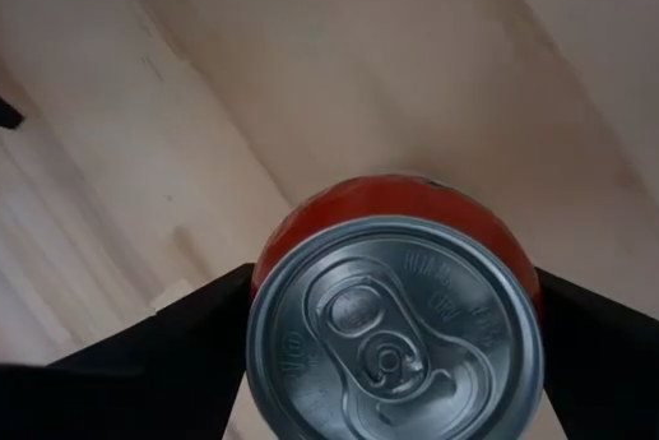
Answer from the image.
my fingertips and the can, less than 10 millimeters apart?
nope
